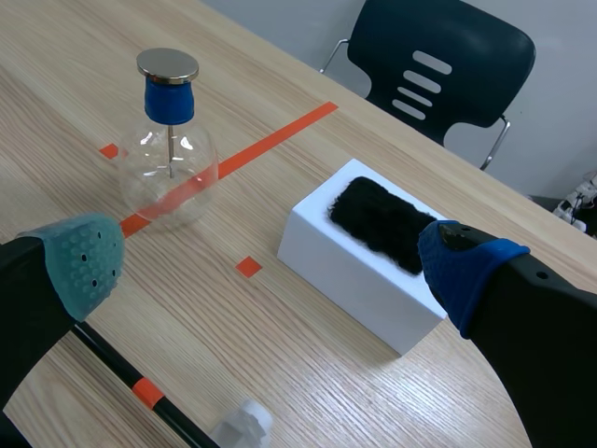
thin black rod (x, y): 126,374
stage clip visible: No.
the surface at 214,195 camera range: 38.4 centimetres.
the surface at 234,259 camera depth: 36.7 centimetres.
